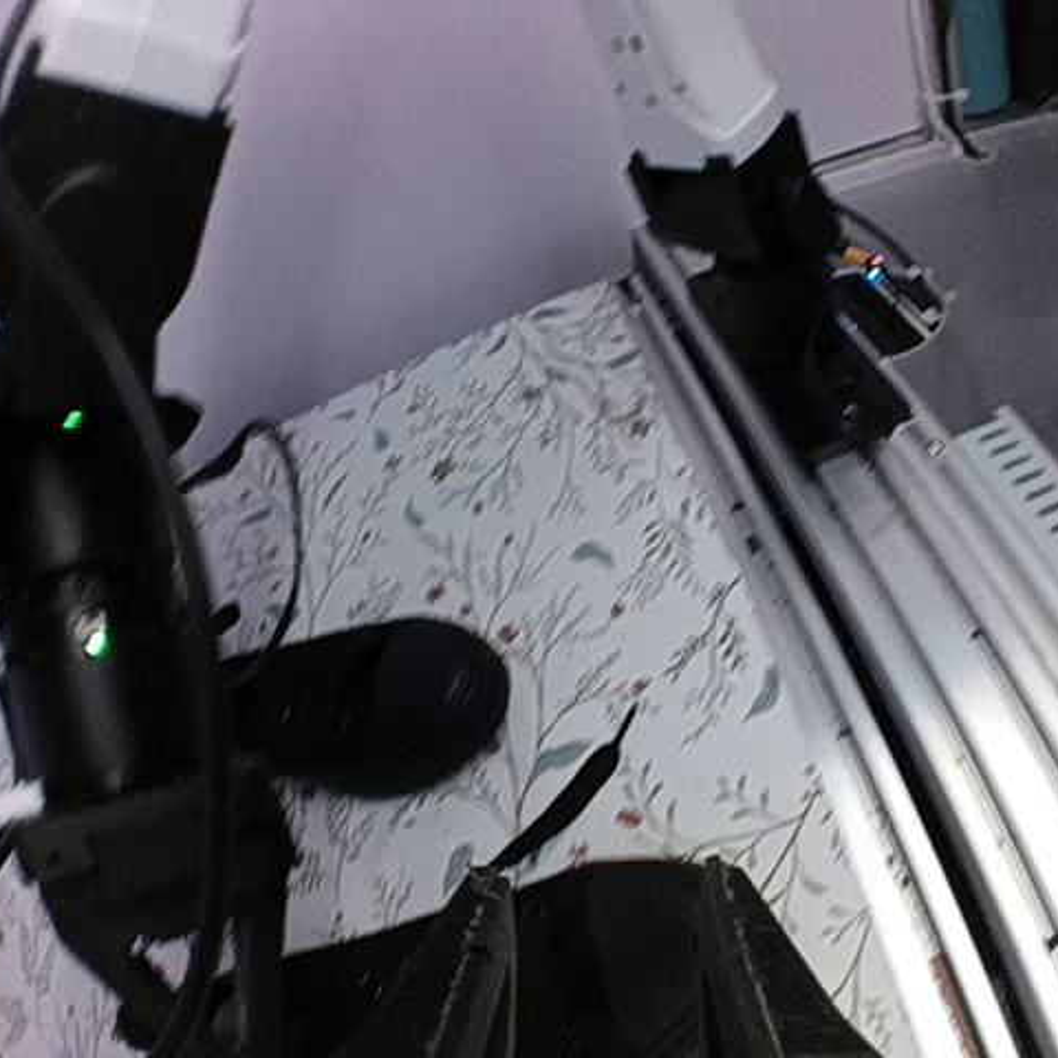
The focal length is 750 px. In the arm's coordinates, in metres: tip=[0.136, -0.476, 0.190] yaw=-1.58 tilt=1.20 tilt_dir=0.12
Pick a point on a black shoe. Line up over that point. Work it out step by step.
Black shoe: pixel (378, 710)
Going straight down, the gripper lands at: (764, 999)
Error right in the image ≈ -0.148 m
Error up in the image ≈ 0.119 m
Image right, in the arm's axes = (cos(yaw), sin(yaw)) = (cos(-1.58), sin(-1.58)) = (-0.009, -1.000)
Image up, in the arm's axes = (-sin(yaw), cos(yaw)) = (1.000, -0.009)
Move = error right * image right + error up * image up = -0.148 * (-0.009, -1.000) + 0.119 * (1.000, -0.009) = (0.120, 0.147) m
New position = tip + move = (0.136, -0.476) + (0.120, 0.147) = (0.256, -0.329) m
Distance to move = sqrt(0.120^2 + 0.147^2) = 0.190 m
Lined up already (within 0.02 m)? 0.190 >= 0.02, so no
